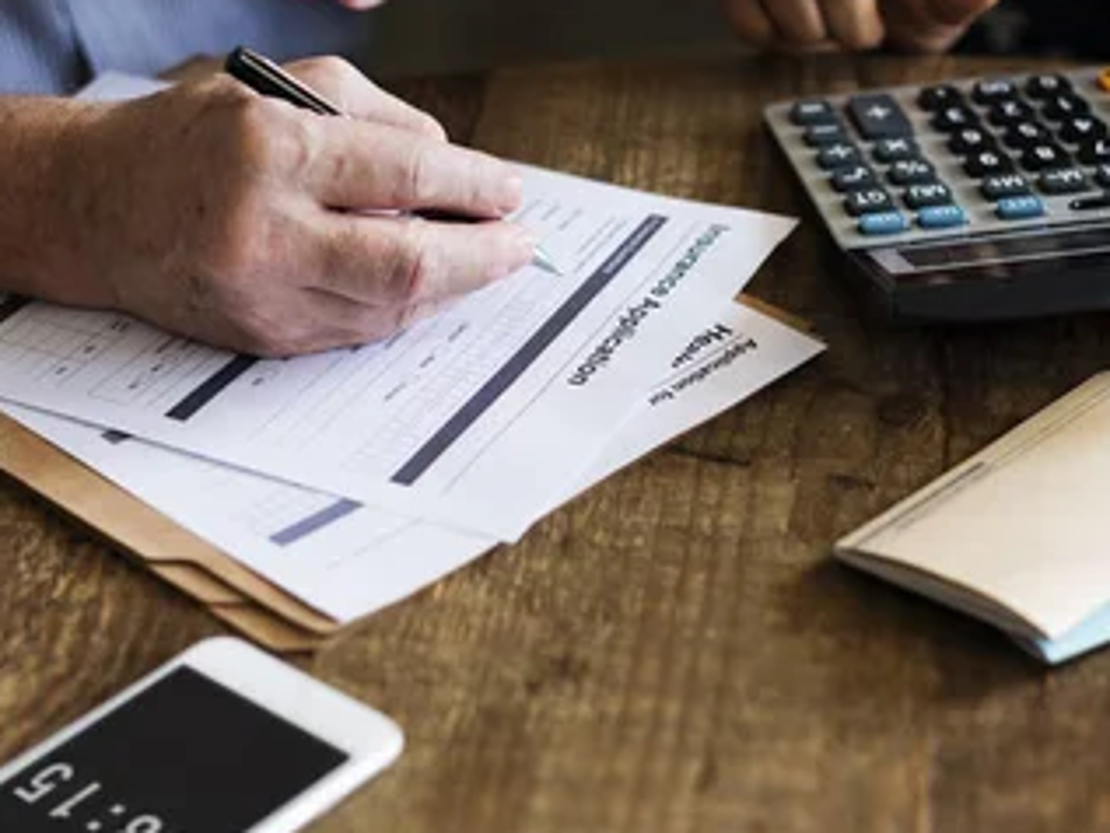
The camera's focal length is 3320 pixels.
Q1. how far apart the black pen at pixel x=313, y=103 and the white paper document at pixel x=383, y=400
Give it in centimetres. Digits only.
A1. 9.5

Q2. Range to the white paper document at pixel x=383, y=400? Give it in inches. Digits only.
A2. 37.0

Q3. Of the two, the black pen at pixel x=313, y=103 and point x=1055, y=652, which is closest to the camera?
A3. point x=1055, y=652

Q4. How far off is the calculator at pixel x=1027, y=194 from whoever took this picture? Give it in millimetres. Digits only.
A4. 1000

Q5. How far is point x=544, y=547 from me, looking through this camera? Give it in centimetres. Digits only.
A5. 88.3

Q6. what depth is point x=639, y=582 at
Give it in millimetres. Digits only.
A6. 870

